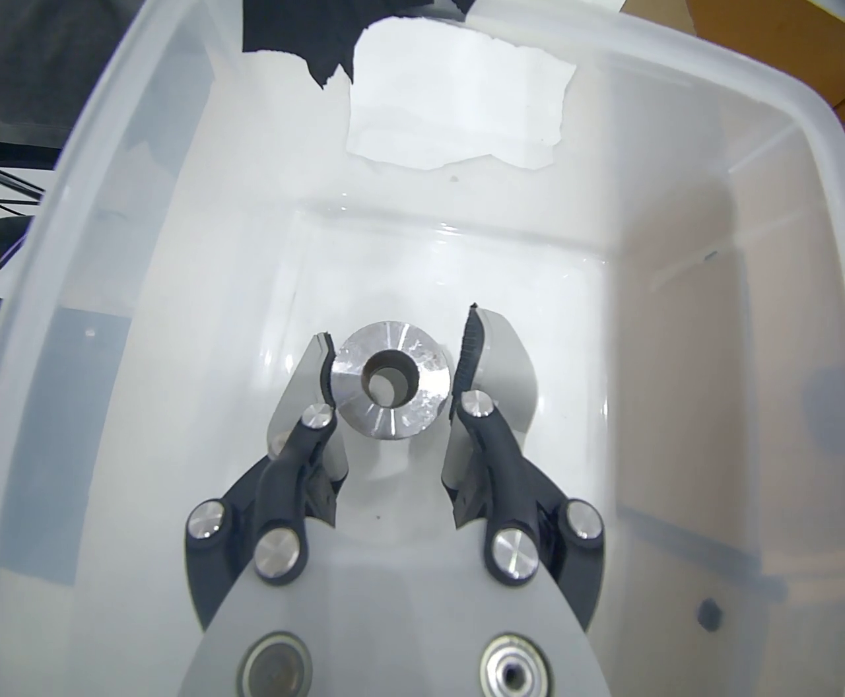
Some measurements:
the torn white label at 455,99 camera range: 10.1 cm.
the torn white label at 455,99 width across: 4.6 cm.
